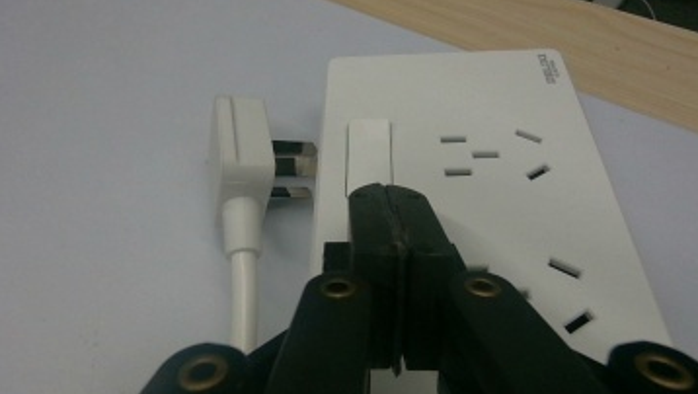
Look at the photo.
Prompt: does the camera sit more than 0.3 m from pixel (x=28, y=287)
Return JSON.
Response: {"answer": false}

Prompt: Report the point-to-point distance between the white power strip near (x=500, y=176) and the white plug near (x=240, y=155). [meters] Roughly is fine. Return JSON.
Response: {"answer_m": 0.08}

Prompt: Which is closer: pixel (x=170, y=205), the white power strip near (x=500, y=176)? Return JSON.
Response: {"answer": "white power strip near (x=500, y=176)"}

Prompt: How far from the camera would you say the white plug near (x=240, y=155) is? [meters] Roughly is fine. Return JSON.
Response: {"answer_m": 0.12}

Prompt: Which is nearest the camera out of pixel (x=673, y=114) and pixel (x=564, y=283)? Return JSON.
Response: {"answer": "pixel (x=564, y=283)"}

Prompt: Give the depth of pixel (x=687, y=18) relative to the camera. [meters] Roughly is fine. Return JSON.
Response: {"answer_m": 1.19}

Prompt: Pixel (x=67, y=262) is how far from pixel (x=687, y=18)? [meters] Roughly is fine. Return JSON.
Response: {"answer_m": 1.57}

